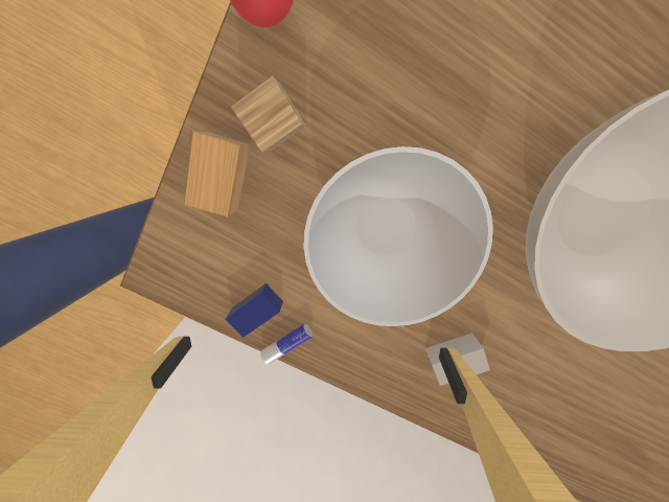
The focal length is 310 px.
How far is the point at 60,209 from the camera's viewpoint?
1.035 metres

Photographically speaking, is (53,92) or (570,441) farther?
(53,92)

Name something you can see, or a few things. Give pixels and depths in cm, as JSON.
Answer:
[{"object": "cube", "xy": [269, 115], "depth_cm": 19.2}, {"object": "battery", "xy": [286, 343], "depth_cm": 27.2}, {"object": "block", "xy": [215, 173], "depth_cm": 20.9}, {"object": "bowl", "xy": [398, 236], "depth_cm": 24.8}]

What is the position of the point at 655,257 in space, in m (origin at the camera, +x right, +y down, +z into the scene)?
(0.257, 0.005, 0.245)

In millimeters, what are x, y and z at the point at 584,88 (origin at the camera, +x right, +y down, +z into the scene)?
(176, -114, 215)

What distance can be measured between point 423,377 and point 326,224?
0.613 ft

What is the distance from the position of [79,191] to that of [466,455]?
4.808 feet

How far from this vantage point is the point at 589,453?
33.6cm

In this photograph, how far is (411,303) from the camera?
0.764 feet

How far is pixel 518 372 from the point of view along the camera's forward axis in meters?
0.299

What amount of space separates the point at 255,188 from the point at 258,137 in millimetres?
51

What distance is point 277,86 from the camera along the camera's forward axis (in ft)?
0.612

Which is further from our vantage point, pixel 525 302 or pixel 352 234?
pixel 525 302

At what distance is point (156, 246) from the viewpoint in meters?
0.256

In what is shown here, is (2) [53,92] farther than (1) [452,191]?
Yes

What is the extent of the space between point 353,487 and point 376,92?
2.325 ft

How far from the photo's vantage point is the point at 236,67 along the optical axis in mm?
211

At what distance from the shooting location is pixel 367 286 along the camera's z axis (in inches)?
9.66
